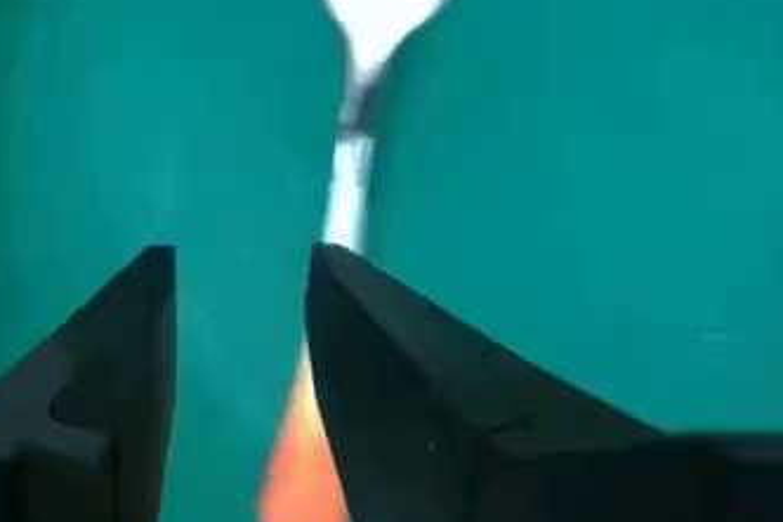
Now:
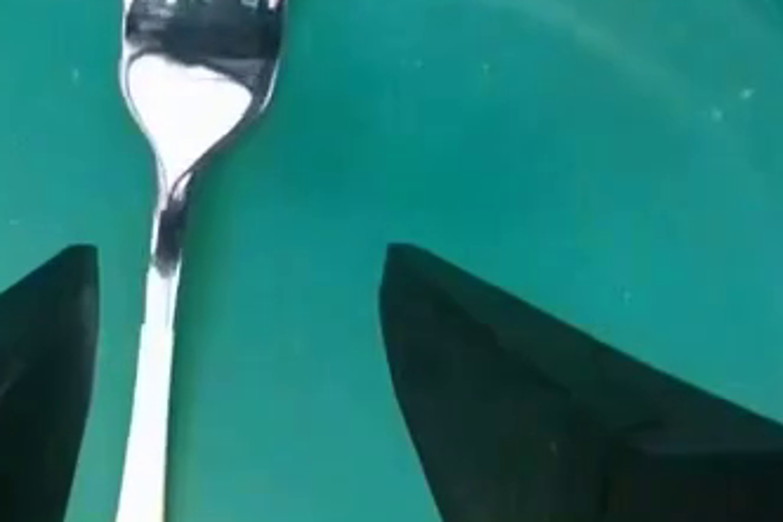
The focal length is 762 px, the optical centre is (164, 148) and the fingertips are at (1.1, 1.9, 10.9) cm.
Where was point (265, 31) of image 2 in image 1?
out of view
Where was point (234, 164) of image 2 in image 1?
[423, 46]
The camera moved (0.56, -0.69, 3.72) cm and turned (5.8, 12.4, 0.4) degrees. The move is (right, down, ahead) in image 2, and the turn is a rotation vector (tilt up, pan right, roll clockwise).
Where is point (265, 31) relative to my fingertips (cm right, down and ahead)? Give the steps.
Match in image 1: out of view, so can't triangulate
Estimated depth ≈ 12.1 cm
Right of the camera = (x - centre x) × depth / focal length = (265 - 164) × 12.1 / 762 = 1.6 cm
Down from the camera = (y - centre y) × depth / focal length = (31 - 148) × 12.1 / 762 = -1.9 cm
Offset = (right, down, depth) - fingertips = (1.6, -1.9, 12.1) - (1.1, 1.9, 10.9) = (0.5, -3.8, 1.2) cm
Is that point where the fingertips would close? no
